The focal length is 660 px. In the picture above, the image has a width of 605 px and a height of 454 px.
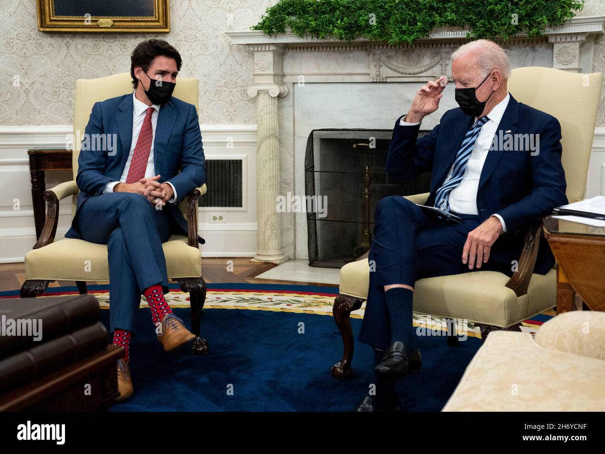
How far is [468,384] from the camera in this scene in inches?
47.6

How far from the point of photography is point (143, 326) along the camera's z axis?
10.6 feet

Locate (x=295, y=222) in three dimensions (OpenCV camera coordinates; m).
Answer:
(-0.05, -0.03, 4.85)

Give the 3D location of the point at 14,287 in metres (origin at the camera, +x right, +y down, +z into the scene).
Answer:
(-1.77, 0.37, 4.04)

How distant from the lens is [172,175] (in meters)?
3.06

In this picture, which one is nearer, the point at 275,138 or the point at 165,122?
the point at 165,122

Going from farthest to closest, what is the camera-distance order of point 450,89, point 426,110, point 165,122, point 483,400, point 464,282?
point 450,89, point 165,122, point 426,110, point 464,282, point 483,400

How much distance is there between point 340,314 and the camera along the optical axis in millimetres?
2481

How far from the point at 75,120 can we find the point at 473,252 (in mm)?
2089

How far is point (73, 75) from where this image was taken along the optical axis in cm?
491

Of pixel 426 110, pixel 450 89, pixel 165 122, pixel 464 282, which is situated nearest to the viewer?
pixel 464 282

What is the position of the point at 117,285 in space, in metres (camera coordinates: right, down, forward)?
(-0.71, 0.22, 2.52)

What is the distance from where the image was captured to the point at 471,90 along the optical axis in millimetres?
2483

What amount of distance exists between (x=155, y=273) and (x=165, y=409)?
0.52 metres

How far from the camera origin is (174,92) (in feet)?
10.7

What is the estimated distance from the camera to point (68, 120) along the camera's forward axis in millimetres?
4955

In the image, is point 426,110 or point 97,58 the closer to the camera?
point 426,110

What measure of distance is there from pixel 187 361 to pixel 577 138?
1.80 m

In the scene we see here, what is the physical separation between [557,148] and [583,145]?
0.18 m

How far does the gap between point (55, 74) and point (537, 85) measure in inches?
143

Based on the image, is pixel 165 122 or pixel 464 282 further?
pixel 165 122

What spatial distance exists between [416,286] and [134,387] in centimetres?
113
